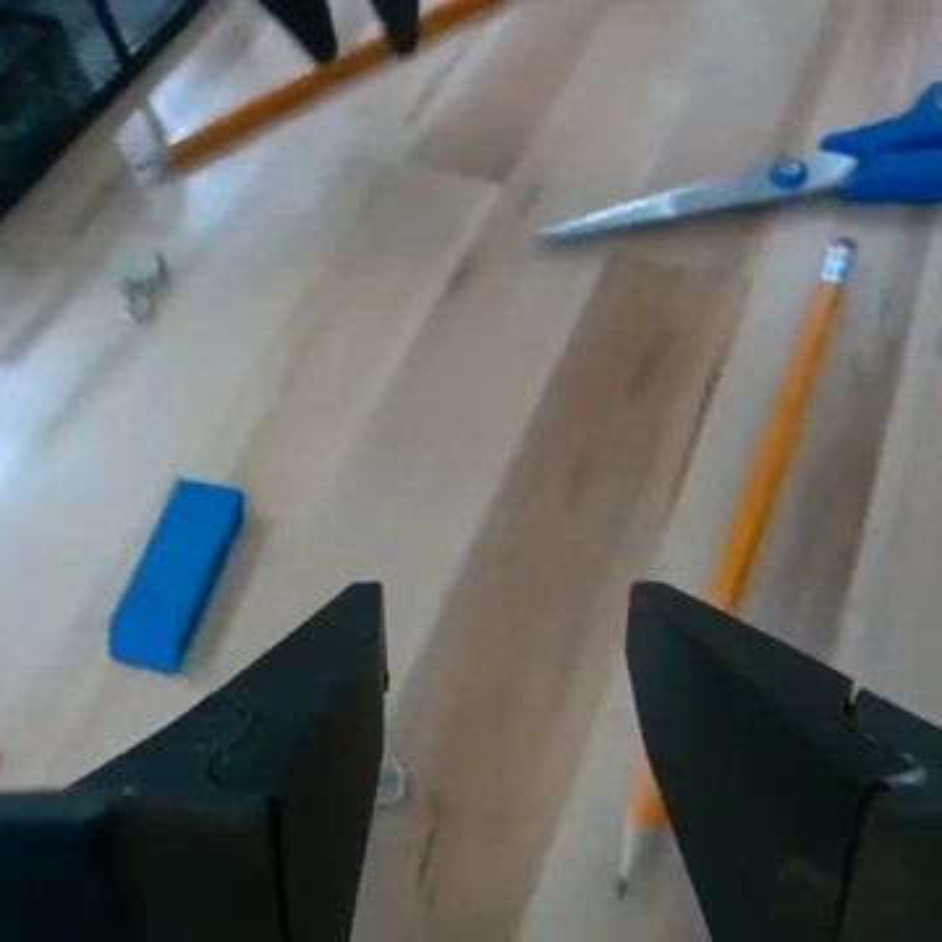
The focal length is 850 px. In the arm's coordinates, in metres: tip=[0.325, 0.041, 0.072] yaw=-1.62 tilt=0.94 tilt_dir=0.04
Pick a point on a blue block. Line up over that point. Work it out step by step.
Blue block: at (174, 569)
Spot straight below the gripper: (542, 793)
Offset right in the image: about -0.092 m
Offset up in the image: about 0.058 m
Image right, in the arm's axes = (cos(yaw), sin(yaw)) = (cos(-1.62), sin(-1.62)) = (-0.049, -0.999)
Image up, in the arm's axes = (-sin(yaw), cos(yaw)) = (0.999, -0.049)
Move = offset right * image right + offset up * image up = -0.092 * (-0.049, -0.999) + 0.058 * (0.999, -0.049) = (0.062, 0.089) m
New position = tip + move = (0.325, 0.041) + (0.062, 0.089) = (0.387, 0.130) m
Length of the move = sqrt(0.062^2 + 0.089^2) = 0.108 m
Lined up to begin with (within 0.02 m)? 0.108 >= 0.02, so no
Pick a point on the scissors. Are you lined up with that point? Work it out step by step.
Scissors: at (938, 168)
Spot straight below the gripper: (542, 793)
Offset right in the image: about 0.129 m
Offset up in the image: about 0.172 m
Image right, in the arm's axes = (cos(yaw), sin(yaw)) = (cos(-1.62), sin(-1.62)) = (-0.049, -0.999)
Image up, in the arm's axes = (-sin(yaw), cos(yaw)) = (0.999, -0.049)
Move = offset right * image right + offset up * image up = 0.129 * (-0.049, -0.999) + 0.172 * (0.999, -0.049) = (0.166, -0.137) m
New position = tip + move = (0.325, 0.041) + (0.166, -0.137) = (0.491, -0.096) m
Length of the move = sqrt(0.166^2 + (-0.137)^2) = 0.215 m
Lined up (within 0.02 m)? 0.215 >= 0.02, so no
